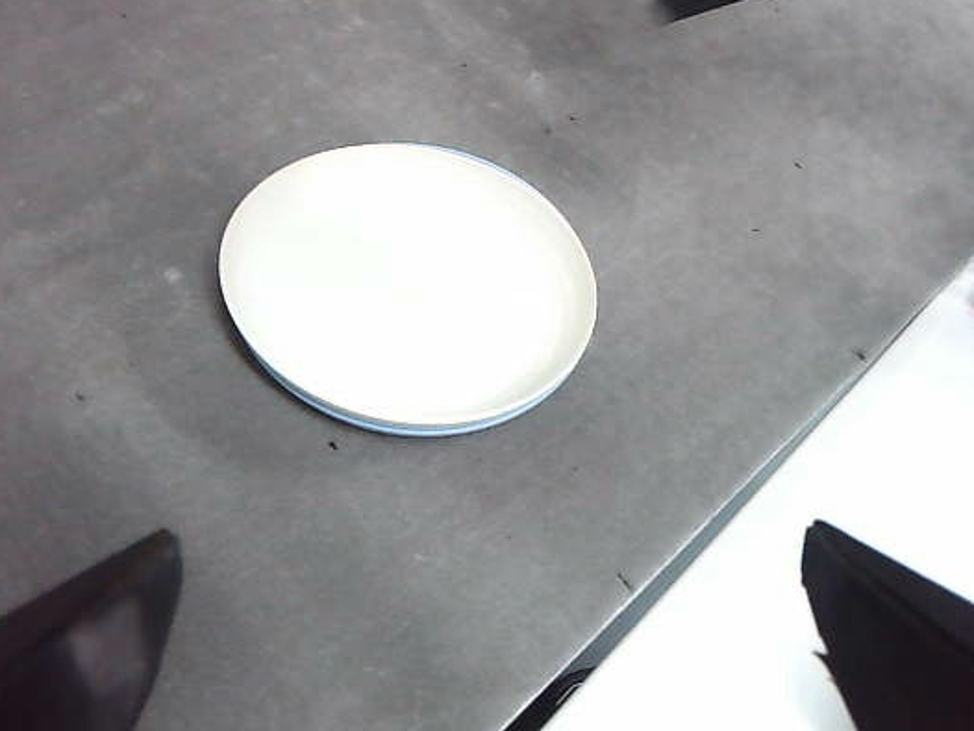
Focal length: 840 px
range to the white plate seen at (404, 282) = 48 cm.
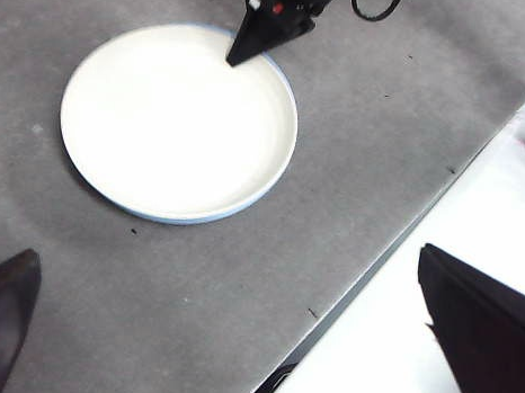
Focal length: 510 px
range to the white plate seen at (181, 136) = 48 cm.
